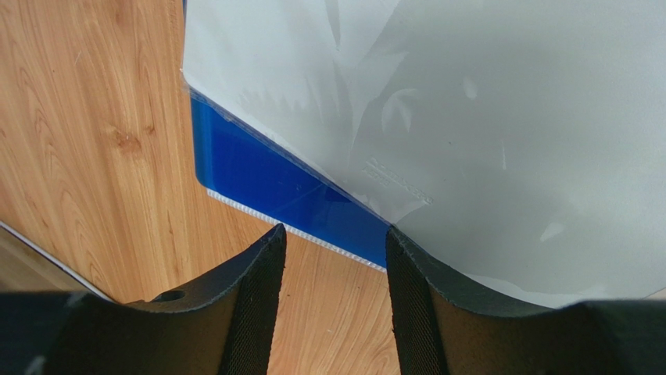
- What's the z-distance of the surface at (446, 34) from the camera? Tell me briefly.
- Along the camera's viewing axis, the surface at (446, 34) is 10.5 centimeters out.
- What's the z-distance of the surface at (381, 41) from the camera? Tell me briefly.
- Along the camera's viewing axis, the surface at (381, 41) is 11.7 centimeters out.
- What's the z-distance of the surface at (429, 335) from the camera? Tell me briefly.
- Along the camera's viewing axis, the surface at (429, 335) is 7.8 centimeters out.
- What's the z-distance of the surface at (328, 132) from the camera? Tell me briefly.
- Along the camera's viewing axis, the surface at (328, 132) is 14.6 centimeters out.
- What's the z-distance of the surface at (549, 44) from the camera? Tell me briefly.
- Along the camera's viewing axis, the surface at (549, 44) is 9.2 centimeters out.
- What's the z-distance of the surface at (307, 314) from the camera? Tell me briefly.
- Along the camera's viewing axis, the surface at (307, 314) is 21.0 centimeters out.
